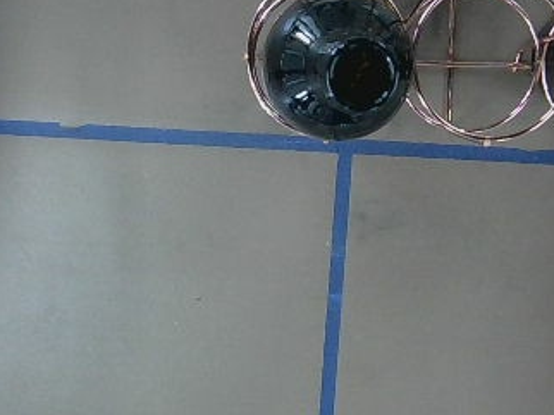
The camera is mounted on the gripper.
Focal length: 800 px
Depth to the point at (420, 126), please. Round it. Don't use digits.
fifty-two centimetres

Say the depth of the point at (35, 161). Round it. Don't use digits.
fifty-three centimetres

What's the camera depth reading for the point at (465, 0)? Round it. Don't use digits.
fifty-one centimetres

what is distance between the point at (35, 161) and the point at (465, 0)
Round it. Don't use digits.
thirty centimetres

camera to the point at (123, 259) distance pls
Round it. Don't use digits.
fifty-four centimetres

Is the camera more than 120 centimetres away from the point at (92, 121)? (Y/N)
N

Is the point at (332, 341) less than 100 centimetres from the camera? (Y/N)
Y

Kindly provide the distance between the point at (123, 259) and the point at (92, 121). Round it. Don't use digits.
nine centimetres

